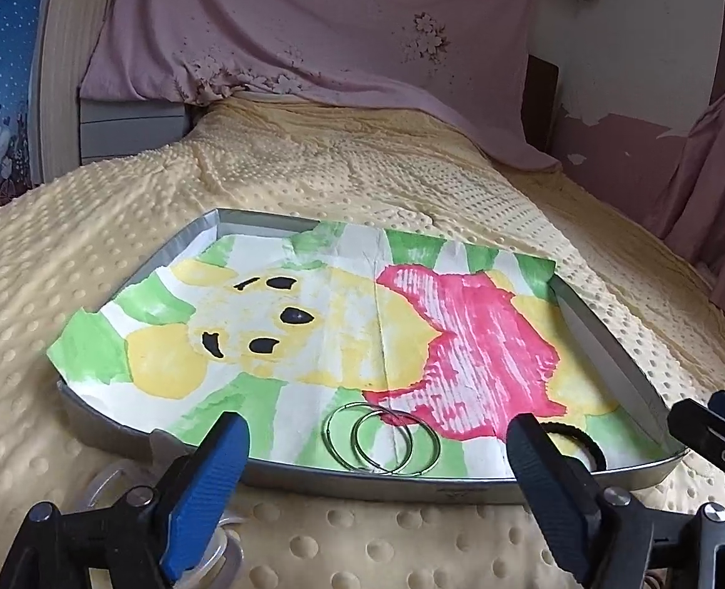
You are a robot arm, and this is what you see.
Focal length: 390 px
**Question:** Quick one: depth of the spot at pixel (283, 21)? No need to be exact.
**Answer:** I'd say 115 cm.

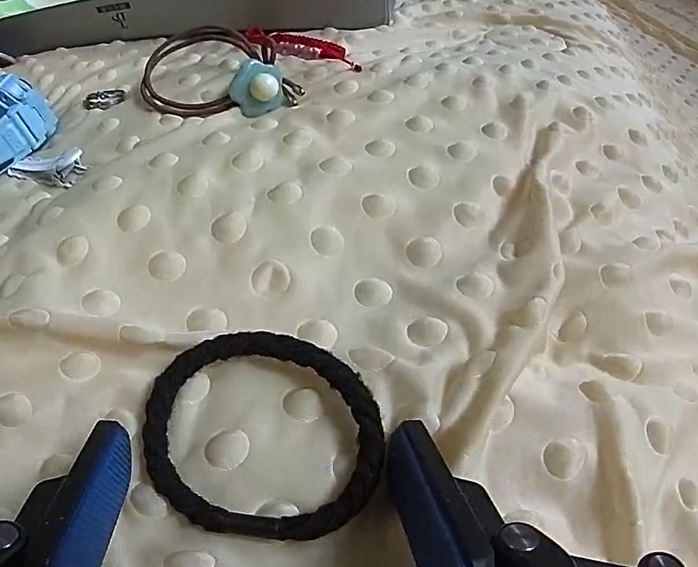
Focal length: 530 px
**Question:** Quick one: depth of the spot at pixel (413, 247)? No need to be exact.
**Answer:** I'd say 16 cm.

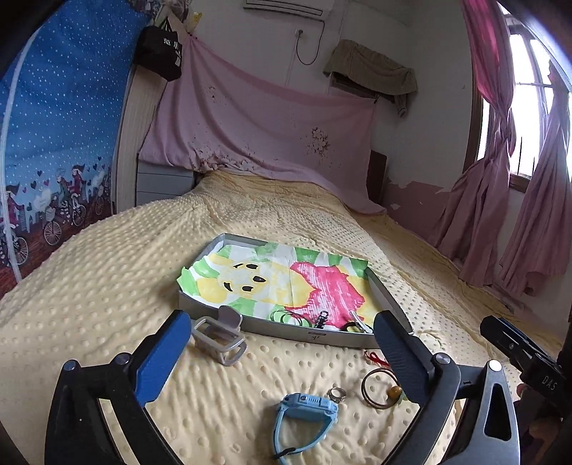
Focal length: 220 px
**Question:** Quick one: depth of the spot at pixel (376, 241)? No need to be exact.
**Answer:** I'd say 102 cm.

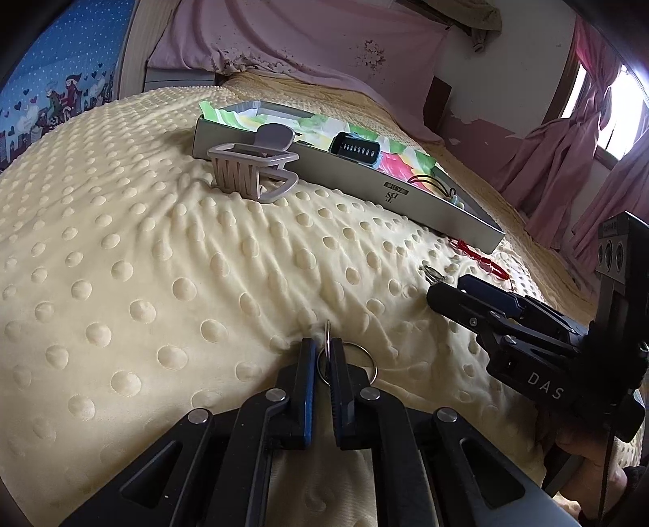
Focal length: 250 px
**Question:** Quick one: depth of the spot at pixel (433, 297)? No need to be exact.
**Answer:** I'd say 14 cm.

